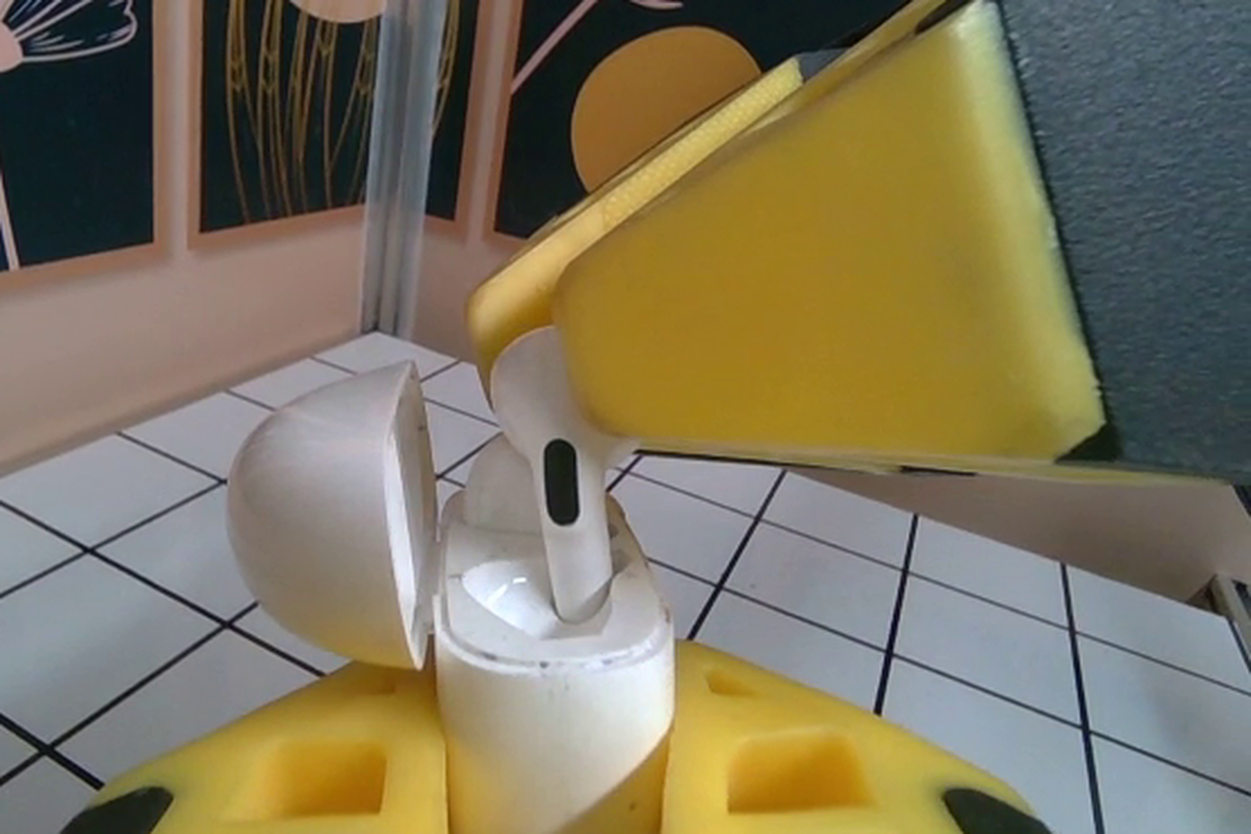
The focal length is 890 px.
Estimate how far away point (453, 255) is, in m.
0.872
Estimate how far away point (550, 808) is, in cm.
6.8
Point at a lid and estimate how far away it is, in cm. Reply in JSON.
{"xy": [334, 477], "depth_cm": 7.0}
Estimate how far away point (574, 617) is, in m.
0.074
